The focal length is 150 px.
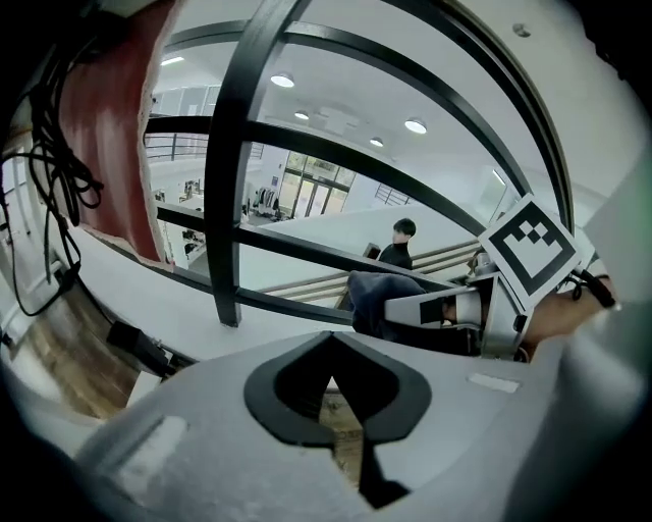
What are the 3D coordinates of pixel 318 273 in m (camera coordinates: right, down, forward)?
(-0.123, 0.258, 2.110)

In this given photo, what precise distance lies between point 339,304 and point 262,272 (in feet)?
4.21

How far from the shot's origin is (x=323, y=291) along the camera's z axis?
89.65 inches

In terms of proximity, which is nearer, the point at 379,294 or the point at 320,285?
the point at 379,294

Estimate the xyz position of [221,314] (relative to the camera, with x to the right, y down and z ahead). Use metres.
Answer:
(-0.335, 0.189, 0.412)

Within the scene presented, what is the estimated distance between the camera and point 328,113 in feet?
14.18

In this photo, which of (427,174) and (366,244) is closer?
(366,244)

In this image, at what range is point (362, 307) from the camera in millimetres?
177

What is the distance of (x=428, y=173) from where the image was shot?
3.77 meters

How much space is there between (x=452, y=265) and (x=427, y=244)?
73.4cm

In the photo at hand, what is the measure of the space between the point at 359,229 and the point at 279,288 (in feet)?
4.68

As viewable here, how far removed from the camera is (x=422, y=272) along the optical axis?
211.2 centimetres

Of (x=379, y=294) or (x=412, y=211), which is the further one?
(x=412, y=211)

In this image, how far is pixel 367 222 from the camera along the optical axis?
1.73 metres

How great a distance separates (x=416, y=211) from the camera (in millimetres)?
1649

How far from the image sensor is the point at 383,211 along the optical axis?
1659 mm

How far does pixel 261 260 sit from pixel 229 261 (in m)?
1.82

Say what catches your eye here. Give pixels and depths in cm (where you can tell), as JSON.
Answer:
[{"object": "rails", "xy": [336, 153]}, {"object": "cloth", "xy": [371, 295], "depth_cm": 17.2}]
